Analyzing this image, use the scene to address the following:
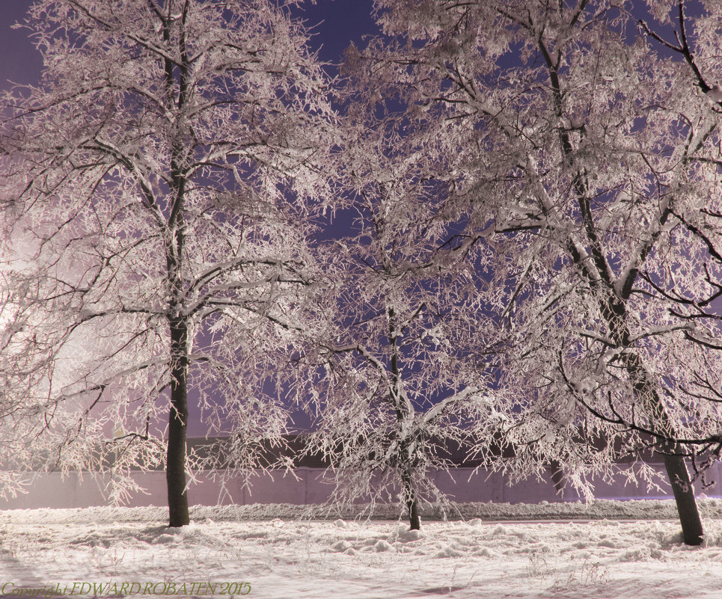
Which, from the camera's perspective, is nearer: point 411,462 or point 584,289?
point 584,289

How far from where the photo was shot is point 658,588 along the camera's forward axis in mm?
6137

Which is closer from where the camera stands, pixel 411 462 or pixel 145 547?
pixel 145 547

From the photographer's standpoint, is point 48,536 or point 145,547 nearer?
point 145,547

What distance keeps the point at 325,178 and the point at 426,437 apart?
6.05 meters

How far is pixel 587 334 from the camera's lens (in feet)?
31.1

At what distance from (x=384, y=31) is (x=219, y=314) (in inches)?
280

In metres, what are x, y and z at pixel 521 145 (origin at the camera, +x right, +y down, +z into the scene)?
(2.45, -2.36, 8.80)

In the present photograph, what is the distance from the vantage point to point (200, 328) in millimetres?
13250

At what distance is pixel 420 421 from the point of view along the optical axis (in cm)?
1135

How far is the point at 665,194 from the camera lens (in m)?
8.35

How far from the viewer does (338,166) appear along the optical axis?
1202 centimetres

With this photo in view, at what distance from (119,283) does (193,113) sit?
3.66 m

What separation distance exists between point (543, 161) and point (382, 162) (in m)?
3.23

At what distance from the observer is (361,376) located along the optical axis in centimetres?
1147

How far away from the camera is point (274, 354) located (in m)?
10.8

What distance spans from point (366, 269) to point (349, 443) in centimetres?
370

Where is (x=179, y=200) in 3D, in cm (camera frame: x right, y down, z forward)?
(-381, -208, 1212)

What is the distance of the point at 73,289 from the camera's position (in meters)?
10.3

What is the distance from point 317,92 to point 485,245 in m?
4.79

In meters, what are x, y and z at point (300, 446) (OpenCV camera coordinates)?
(-2.36, 5.71, 22.41)
